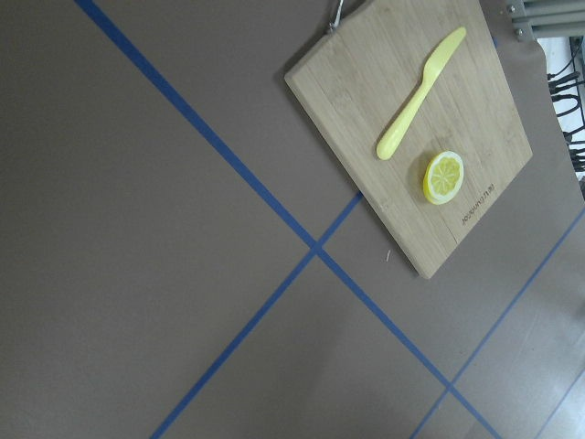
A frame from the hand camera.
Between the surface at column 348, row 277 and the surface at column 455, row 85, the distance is 25.6 centimetres.
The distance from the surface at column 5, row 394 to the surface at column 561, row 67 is 78.6 centimetres.
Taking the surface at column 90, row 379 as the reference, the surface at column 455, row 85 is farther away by 9.9 centimetres.
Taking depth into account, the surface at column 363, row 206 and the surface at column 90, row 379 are 33.1 centimetres apart.
